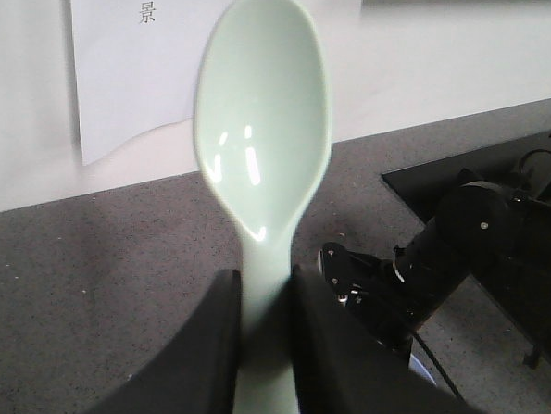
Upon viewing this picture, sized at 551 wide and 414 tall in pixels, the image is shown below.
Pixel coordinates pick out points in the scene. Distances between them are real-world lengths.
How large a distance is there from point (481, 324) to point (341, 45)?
432 mm

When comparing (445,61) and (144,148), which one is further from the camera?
(445,61)

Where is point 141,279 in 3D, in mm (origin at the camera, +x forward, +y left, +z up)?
(559, 163, -87)

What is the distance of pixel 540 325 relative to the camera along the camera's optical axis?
0.648m

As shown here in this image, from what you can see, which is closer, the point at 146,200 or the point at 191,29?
the point at 191,29

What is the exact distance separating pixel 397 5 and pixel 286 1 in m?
0.616

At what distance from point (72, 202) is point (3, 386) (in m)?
0.244

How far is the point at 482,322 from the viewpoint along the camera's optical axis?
0.633 metres

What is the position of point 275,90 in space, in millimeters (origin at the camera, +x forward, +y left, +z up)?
(132, 0, 34)

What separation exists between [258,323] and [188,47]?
47.7 cm

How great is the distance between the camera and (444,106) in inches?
37.20

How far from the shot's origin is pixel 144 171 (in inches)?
25.71

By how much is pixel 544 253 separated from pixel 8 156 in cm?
54.6

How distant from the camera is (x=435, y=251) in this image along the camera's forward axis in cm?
39.7

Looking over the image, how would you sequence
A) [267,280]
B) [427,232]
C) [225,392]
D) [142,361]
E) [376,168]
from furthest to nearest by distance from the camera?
[376,168]
[142,361]
[427,232]
[267,280]
[225,392]

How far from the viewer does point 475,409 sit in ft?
0.212

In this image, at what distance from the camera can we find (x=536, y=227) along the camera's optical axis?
1.170 ft

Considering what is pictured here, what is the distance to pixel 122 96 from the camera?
19.75 inches

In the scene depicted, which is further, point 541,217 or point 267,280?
point 541,217

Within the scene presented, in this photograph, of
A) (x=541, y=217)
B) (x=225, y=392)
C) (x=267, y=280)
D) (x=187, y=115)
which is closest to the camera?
(x=225, y=392)

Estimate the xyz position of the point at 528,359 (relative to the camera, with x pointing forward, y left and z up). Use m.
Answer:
(0.608, -0.321, -0.194)

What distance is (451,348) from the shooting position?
1.951ft

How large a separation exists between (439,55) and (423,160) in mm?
189
